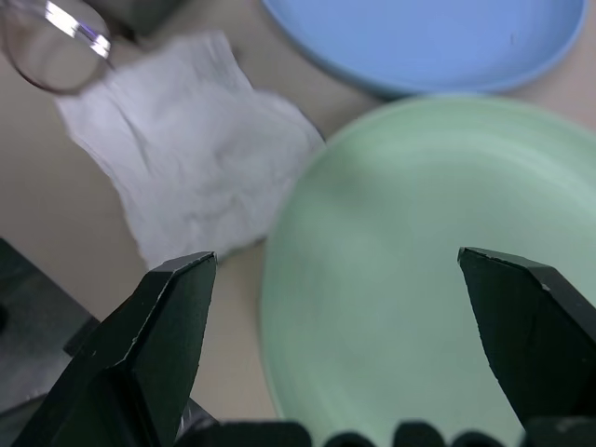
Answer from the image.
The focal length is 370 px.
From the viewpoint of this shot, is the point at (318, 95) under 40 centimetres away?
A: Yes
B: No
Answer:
A: Yes
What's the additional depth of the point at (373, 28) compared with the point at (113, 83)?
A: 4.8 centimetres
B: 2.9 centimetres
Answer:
B: 2.9 centimetres
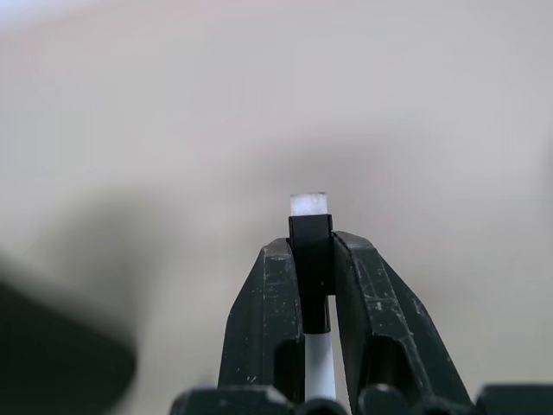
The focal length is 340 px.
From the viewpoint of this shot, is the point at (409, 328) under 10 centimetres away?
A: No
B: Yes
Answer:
B: Yes
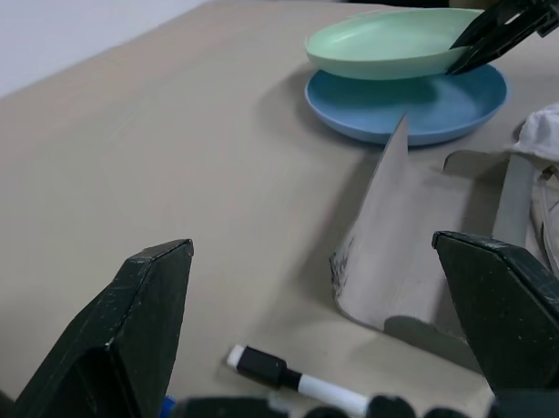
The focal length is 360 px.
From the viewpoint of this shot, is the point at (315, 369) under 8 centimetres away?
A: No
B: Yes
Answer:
A: No
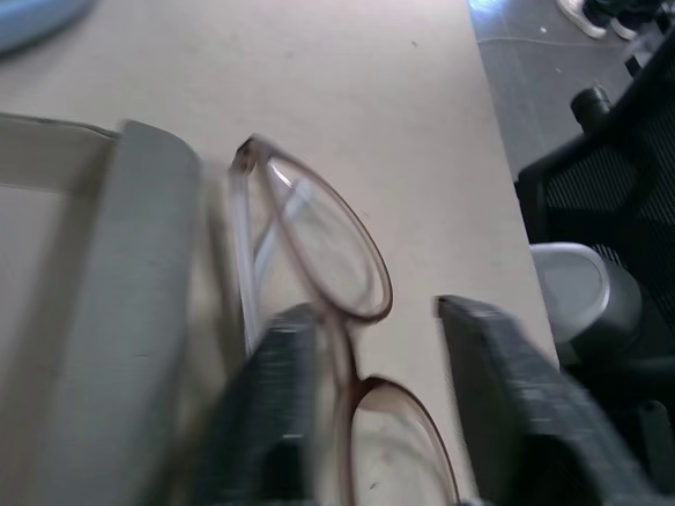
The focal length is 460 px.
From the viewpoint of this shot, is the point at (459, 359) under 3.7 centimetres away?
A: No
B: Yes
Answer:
A: No
